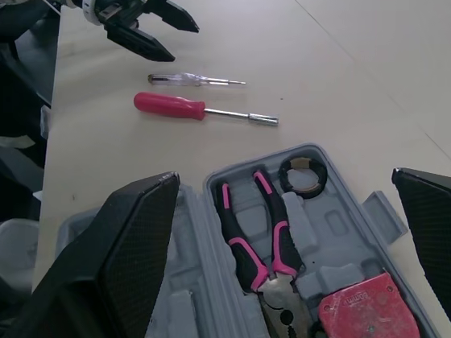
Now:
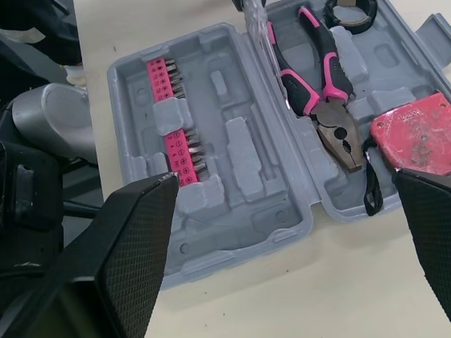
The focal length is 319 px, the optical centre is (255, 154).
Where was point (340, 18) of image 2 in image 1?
[292, 183]
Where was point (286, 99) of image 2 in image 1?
[234, 273]
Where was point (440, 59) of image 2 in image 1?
[384, 236]
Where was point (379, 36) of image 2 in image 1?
[330, 202]
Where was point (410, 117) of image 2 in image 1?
[357, 301]
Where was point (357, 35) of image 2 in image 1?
[309, 199]
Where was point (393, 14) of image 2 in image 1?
[341, 184]
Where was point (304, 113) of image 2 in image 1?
[251, 290]
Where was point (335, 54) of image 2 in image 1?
[286, 223]
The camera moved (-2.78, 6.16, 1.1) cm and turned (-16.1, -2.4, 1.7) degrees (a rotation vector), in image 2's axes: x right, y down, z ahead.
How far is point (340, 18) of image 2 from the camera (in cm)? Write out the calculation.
In image 1: (292, 183)
Lens distortion: small
Corrected for the turn = (292, 183) rotated by (16.1, 2.4, -1.7) degrees = (306, 91)
Parallax in y = 91 − 18 = 73 px
Pixels from centre = 91 − 154 = -63 px
Depth = (focal length × move down − pixels from centre × move ahead) / parallax = (319 × 6.16 − (-63) × 1.1) / 73 = (1965.04 − (-69.3)) / 73 = 2034.34 / 73 = 27.9 cm
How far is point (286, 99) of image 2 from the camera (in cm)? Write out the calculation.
In image 1: (234, 273)
Lens distortion: small
Corrected for the turn = (234, 273) rotated by (16.1, 2.4, -1.7) degrees = (250, 179)
Parallax in y = 179 − 99 = 80 px
Pixels from centre = 179 − 154 = 25 px
Depth = (focal length × move down − pixels from centre × move ahead) / parallax = (319 × 6.16 − 25 × 1.1) / 80 = (1965.04 − 27.5) / 80 = 1937.54 / 80 = 24.2 cm
